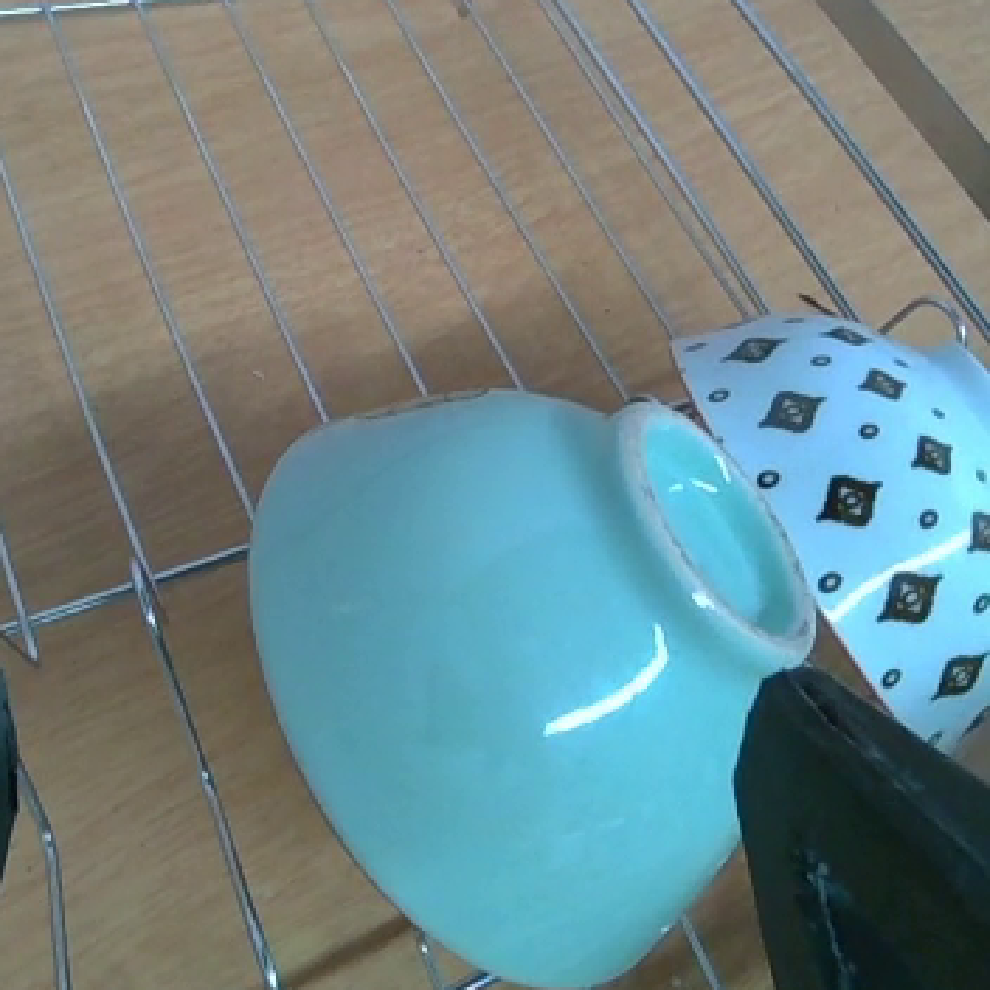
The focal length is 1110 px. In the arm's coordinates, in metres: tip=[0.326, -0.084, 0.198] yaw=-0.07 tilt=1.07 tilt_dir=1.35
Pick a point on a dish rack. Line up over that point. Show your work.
Dish rack: pixel (217, 127)
Spot straight below the gripper: (157, 938)
Gap right in the image ≈ -0.009 m (measured parallel to the ground, though from here the point appears right of the landing spot)
Gap up in the image ≈ 0.245 m
Image right, in the arm's axes = (cos(yaw), sin(yaw)) = (cos(-0.07), sin(-0.07)) = (0.998, -0.070)
Image up, in the arm's axes = (-sin(yaw), cos(yaw)) = (0.070, 0.998)
Move = gap right · image right + gap up · image up = -0.009 · (0.998, -0.070) + 0.245 · (0.070, 0.998) = (0.008, 0.245) m
Goal = tip + move = (0.326, -0.084) + (0.008, 0.245) = (0.334, 0.161) m
Distance to move = √(0.008² + 0.245²) = 0.245 m
Lined up before the move (within 0.02 m)? 0.245 ≥ 0.02, so no
